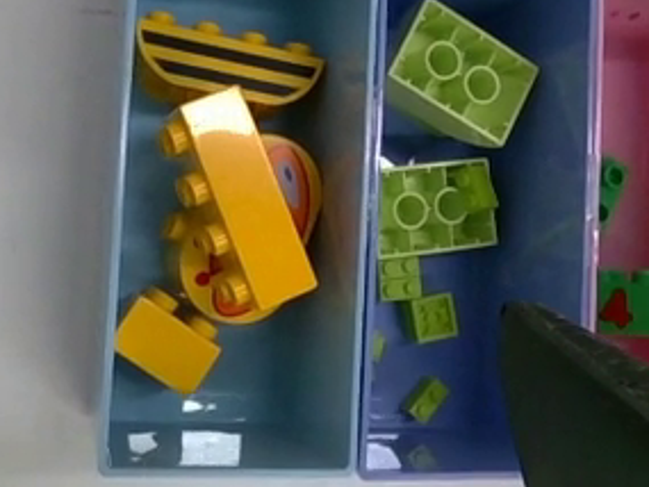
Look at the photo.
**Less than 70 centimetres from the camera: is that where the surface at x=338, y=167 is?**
Yes

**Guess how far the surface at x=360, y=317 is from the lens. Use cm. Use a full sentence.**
The depth of the surface at x=360, y=317 is 26.2 centimetres.

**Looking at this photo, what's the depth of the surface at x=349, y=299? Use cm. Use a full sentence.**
Relative to the camera, the surface at x=349, y=299 sits at a depth of 26.7 centimetres.

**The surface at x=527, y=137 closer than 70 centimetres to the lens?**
Yes

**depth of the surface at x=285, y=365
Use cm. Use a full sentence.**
Looking through the camera, the surface at x=285, y=365 is about 32.0 centimetres away.

